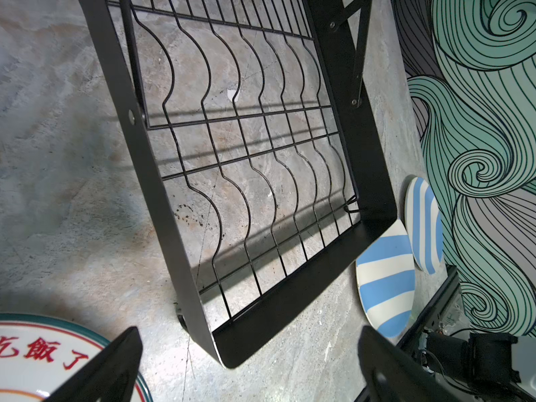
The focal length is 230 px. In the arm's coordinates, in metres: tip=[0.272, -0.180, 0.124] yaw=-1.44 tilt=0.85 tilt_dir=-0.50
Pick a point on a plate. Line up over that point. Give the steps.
Plate: at (3, 357)
Going straight down, the gripper lands at: (173, 292)
Offset right in the picture ≈ -0.095 m
Offset up in the picture ≈ -0.022 m
Picture right, in the arm's axes = (cos(yaw), sin(yaw)) = (cos(-1.44), sin(-1.44)) = (0.130, -0.991)
Picture up, in the arm's axes = (-sin(yaw), cos(yaw)) = (0.991, 0.130)
Move = offset right * picture right + offset up * picture up = -0.095 * (0.130, -0.991) + (-0.022) * (0.991, 0.130) = (-0.034, 0.091) m
Goal = tip + move = (0.272, -0.180) + (-0.034, 0.091) = (0.238, -0.089) m
Length of the move = sqrt((-0.034)^2 + 0.091^2) = 0.097 m
Lined up before moving (within 0.02 m)? 0.097 >= 0.02, so no
